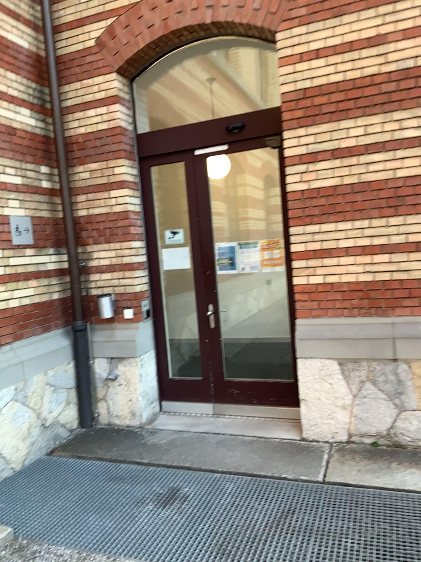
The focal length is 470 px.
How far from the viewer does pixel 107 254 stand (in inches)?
177

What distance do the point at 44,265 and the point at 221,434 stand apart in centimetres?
224

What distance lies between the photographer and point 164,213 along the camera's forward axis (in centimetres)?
468

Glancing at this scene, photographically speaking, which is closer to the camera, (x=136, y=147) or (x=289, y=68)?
(x=289, y=68)

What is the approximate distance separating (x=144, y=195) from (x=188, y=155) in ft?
1.96

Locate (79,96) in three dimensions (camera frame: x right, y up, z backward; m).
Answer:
(-1.25, 1.71, -4.47)

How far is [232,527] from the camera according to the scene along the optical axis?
2.79 meters

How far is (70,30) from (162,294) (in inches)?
106

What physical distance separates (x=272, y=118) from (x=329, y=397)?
2427 millimetres

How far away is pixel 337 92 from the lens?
3645 millimetres

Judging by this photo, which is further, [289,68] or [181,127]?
[181,127]

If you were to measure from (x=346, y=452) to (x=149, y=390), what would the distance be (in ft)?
6.55

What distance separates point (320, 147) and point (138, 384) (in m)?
2.75

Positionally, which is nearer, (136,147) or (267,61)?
(136,147)

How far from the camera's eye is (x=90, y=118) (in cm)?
445

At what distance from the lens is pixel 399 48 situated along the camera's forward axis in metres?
3.46

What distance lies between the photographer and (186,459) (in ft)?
12.1

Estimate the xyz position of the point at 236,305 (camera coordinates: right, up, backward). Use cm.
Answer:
(26, -29, -444)

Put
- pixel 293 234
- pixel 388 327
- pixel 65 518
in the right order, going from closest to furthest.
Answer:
pixel 65 518
pixel 388 327
pixel 293 234

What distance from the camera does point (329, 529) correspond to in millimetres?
2736

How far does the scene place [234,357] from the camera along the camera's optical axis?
14.7 ft

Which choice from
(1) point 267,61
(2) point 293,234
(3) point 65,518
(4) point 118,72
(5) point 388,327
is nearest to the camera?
(3) point 65,518

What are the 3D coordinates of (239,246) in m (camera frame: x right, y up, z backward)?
(0.28, 0.27, -4.41)
